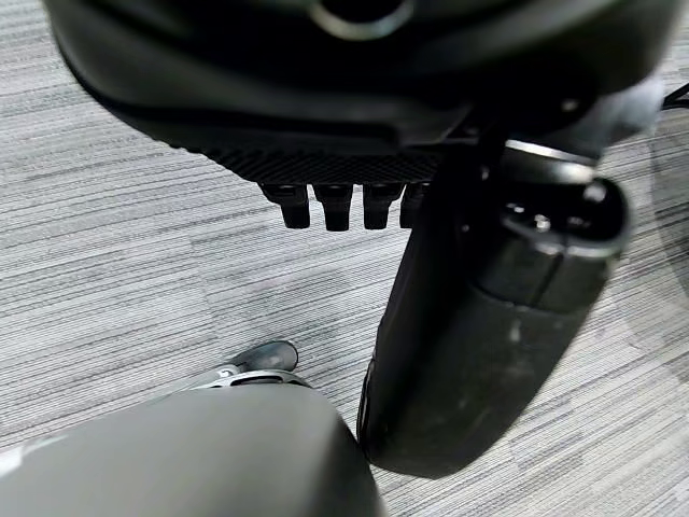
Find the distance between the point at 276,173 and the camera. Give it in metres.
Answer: 0.083 m
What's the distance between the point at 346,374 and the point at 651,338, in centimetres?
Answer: 79.4 cm
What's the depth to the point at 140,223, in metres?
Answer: 0.539 m
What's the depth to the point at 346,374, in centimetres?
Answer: 61.1 cm
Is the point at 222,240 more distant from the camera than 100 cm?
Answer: no
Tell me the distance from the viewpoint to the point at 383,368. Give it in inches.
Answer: 3.0 in
